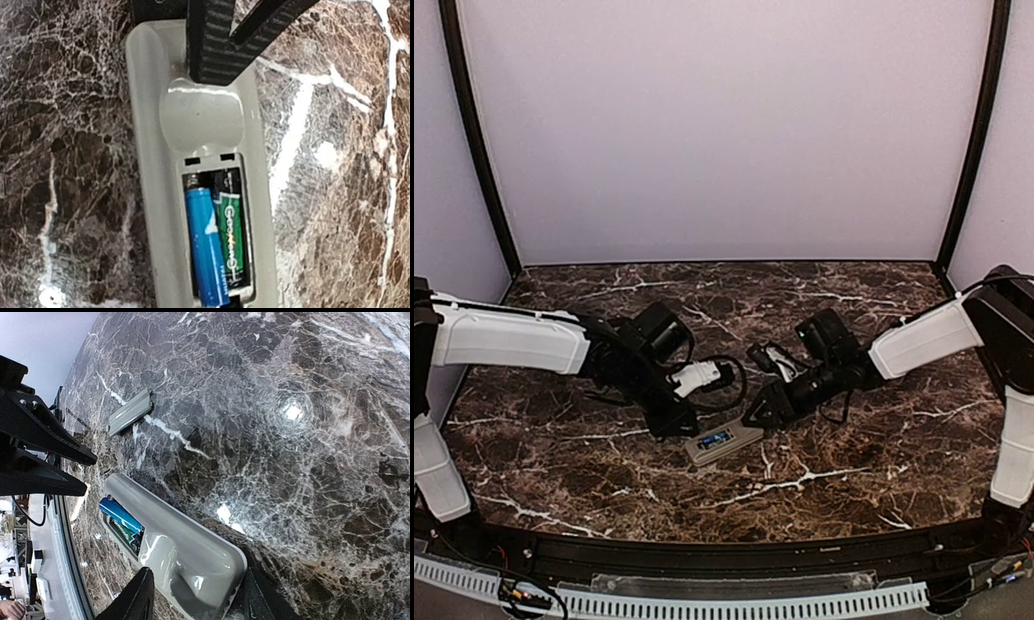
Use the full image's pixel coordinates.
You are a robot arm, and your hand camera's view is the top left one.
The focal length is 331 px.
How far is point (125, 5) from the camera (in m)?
0.14
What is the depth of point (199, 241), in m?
0.11
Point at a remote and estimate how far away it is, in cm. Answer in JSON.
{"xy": [158, 173], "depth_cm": 11.6}
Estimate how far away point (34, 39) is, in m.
0.13
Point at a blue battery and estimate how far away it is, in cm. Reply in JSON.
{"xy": [208, 244], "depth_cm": 11.3}
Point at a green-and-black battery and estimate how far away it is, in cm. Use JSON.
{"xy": [231, 231], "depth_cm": 11.6}
